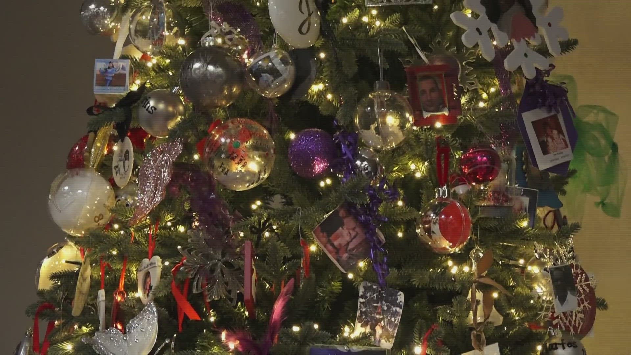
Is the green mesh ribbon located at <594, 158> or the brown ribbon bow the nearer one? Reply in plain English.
It looks like the brown ribbon bow is nearer.
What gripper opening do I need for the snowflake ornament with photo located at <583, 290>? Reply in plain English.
About 72 mm across.
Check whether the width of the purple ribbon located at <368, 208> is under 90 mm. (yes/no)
yes
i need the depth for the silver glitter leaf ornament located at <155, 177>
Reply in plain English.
Somewhere near 1083 mm.
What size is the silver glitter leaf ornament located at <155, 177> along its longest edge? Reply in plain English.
Somewhere around 108 mm.
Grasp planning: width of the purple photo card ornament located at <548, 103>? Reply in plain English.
70 mm
